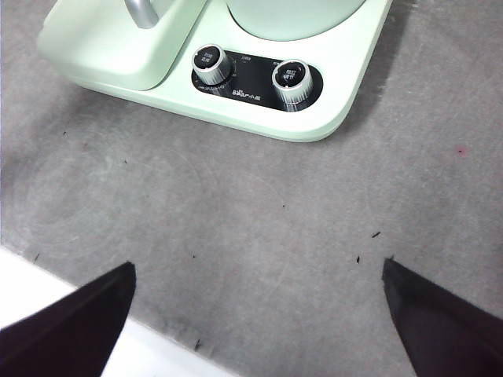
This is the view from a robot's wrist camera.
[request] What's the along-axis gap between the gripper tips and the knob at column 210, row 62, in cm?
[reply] 24.6 centimeters
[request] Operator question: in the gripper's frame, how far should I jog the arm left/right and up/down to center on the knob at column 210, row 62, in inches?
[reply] left by 1.8 inches / up by 2.4 inches
